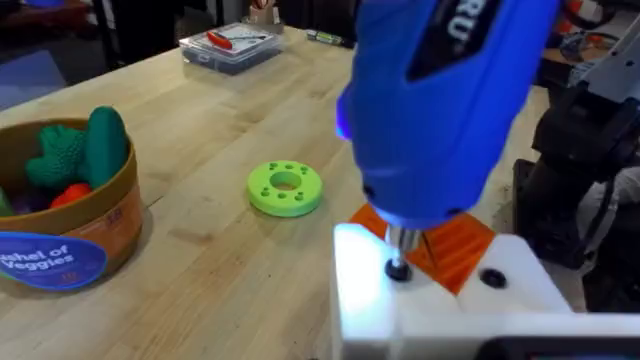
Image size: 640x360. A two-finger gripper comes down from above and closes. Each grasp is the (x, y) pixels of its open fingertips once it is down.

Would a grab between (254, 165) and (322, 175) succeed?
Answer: No

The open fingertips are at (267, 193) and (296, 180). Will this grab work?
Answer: No

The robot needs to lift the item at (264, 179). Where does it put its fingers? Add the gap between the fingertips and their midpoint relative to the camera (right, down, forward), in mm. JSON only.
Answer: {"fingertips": [[278, 229], [284, 187]], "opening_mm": 73, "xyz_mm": [-40, 27, 418]}

